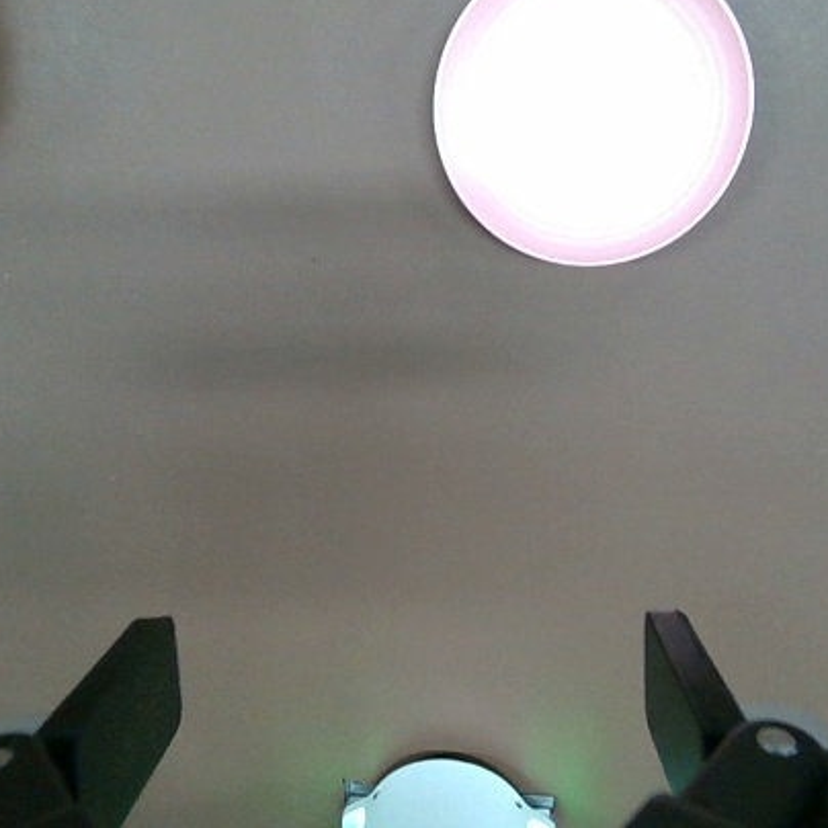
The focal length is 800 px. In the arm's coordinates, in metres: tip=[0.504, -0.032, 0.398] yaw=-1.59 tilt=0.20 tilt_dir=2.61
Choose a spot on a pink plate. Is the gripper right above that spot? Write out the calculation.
Pink plate: at (593, 101)
Where the gripper would land: (501, 258)
Error right in the picture ~ 0.058 m
Error up in the picture ~ 0.104 m
Picture right, in the arm's axes = (cos(yaw), sin(yaw)) = (cos(-1.59), sin(-1.59)) = (-0.019, -1.000)
Picture up, in the arm's axes = (-sin(yaw), cos(yaw)) = (1.000, -0.019)
Move = error right * picture right + error up * picture up = 0.058 * (-0.019, -1.000) + 0.104 * (1.000, -0.019) = (0.103, -0.060) m
New position = tip + move = (0.504, -0.032) + (0.103, -0.060) = (0.607, -0.092) m
Distance to move = sqrt(0.103**2 + (-0.060)**2) = 0.119 m
Lined up (within 0.02 m)? 0.119 >= 0.02, so no
